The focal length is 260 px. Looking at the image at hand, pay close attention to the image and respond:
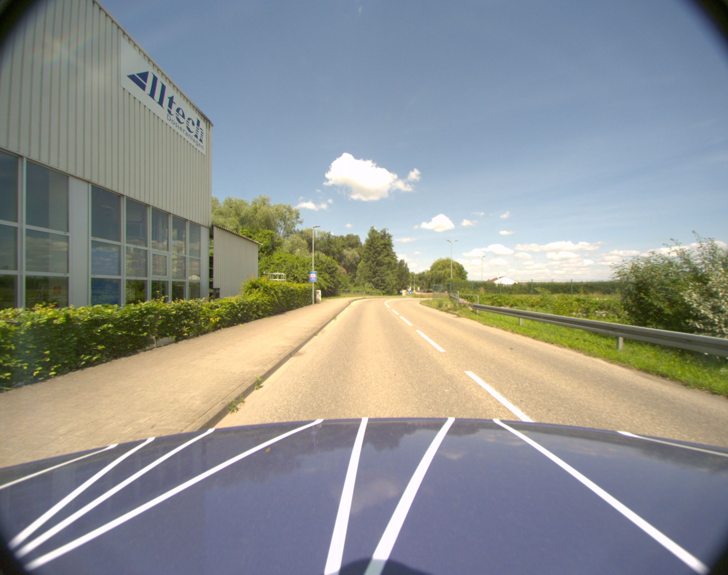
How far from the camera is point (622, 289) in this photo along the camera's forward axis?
24.4 ft

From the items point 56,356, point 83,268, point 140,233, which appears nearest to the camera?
point 56,356

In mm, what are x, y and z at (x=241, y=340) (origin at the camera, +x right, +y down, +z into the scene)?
(-3553, 1441, 7308)

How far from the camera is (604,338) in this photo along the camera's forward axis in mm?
6520

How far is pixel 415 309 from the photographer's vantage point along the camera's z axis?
1989 centimetres

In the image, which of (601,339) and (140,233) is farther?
(140,233)

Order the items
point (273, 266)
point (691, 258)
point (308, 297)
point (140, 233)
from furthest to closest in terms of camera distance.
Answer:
point (273, 266), point (308, 297), point (140, 233), point (691, 258)

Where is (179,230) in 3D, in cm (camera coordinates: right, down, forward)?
(-883, -281, 1210)

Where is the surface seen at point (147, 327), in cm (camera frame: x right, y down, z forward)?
(-464, 78, 543)

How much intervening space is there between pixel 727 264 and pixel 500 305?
1932cm

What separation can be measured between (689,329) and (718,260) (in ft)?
5.32

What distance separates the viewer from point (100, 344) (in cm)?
446

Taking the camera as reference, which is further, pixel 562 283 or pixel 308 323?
pixel 562 283

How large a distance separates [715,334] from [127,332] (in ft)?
37.8

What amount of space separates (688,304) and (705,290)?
402 millimetres

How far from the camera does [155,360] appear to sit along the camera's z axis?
5.14 meters

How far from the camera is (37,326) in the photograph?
3.68 metres

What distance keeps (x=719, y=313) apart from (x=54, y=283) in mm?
14779

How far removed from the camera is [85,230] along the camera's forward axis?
688 cm

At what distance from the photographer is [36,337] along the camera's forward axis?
3603mm

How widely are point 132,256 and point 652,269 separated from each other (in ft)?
56.7

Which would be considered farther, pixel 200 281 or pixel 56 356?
pixel 200 281

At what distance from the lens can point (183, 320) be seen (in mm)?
6467
